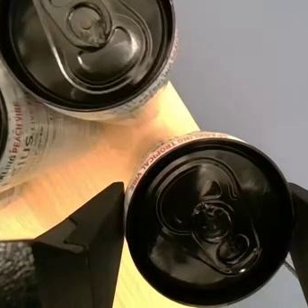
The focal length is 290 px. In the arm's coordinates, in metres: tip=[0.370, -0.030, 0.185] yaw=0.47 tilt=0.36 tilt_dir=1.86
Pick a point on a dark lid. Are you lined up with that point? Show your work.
Dark lid: pixel (208, 213)
Where the gripper would land: (209, 197)
Offset right in the picture ≈ -0.003 m
Offset up in the picture ≈ -0.003 m
Picture right, in the arm's axes = (cos(yaw), sin(yaw)) = (cos(0.47), sin(0.47)) = (0.892, 0.453)
Picture up, in the arm's axes = (-sin(yaw), cos(yaw)) = (-0.453, 0.892)
Move = offset right × picture right + offset up × picture up = -0.003 × (0.892, 0.453) + (-0.003) × (-0.453, 0.892) = (-0.001, -0.004) m
Goal = tip + move = (0.370, -0.030) + (-0.001, -0.004) = (0.369, -0.034) m
Length of the move = √((-0.001)² + (-0.004)²) = 0.004 m
Lined up (within 0.02 m)? 0.004 < 0.02, so yes
